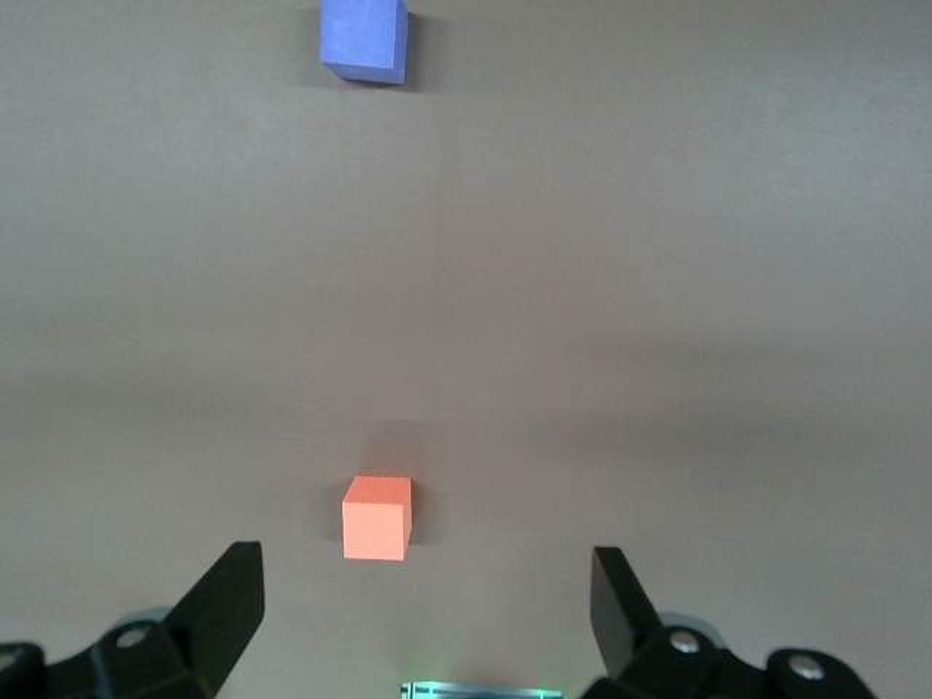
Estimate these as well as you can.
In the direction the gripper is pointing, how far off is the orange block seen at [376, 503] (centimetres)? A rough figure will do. 38 centimetres
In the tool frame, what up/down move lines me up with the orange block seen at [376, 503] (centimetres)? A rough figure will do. 13 centimetres down
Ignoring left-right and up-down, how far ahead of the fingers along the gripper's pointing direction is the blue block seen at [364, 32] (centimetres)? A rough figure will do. 31 centimetres
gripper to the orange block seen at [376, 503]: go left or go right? left
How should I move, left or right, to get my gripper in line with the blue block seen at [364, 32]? left
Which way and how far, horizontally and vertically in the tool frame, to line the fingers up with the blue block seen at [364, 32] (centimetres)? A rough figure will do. 7 centimetres left; 28 centimetres up
